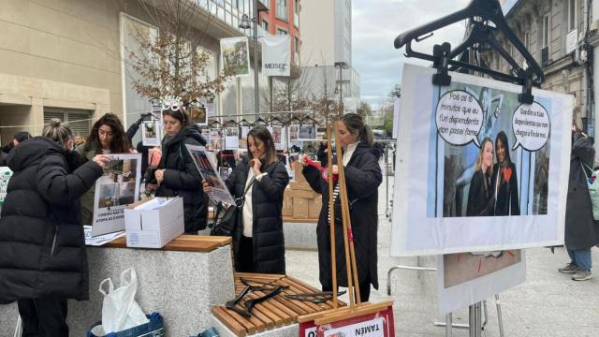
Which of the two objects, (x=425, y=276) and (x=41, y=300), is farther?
(x=425, y=276)

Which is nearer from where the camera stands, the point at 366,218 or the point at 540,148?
the point at 540,148

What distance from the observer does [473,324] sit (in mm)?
2254

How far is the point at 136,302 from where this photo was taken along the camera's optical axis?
109 inches

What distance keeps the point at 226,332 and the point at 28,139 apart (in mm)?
1627

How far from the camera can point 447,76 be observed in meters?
1.74

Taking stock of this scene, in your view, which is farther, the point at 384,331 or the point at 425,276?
the point at 425,276

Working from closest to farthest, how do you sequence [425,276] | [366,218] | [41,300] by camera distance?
1. [41,300]
2. [366,218]
3. [425,276]

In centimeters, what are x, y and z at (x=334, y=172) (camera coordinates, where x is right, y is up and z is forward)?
(23, -3, 294)

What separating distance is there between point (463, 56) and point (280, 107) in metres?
22.6

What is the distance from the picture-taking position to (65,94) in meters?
11.6

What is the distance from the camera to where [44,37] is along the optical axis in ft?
36.2

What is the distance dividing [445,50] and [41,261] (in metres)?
2.40

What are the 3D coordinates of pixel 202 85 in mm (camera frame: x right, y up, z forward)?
(-2321, 1984, 10781)

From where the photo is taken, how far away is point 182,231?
3027mm

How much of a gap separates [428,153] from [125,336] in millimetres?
1954

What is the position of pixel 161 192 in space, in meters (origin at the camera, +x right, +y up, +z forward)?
(-1.11, -0.19, 3.63)

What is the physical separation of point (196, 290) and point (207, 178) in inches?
33.9

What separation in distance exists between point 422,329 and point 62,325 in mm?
2712

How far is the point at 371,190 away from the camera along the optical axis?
3.08 meters

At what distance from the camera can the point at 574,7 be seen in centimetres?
1720

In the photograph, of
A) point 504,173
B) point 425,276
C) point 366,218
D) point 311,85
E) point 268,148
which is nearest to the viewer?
point 504,173

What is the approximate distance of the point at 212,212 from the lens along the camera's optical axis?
6.25 m
